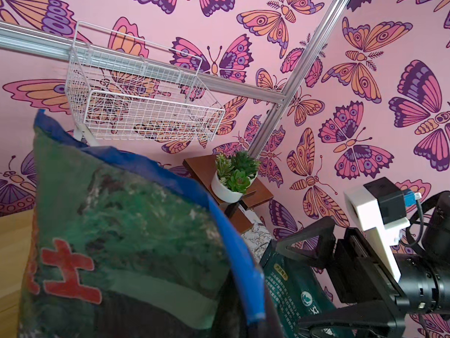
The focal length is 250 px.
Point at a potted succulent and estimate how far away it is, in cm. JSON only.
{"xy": [235, 175], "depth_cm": 54.9}
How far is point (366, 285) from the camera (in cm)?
24.8
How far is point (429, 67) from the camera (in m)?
0.64
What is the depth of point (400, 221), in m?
0.23
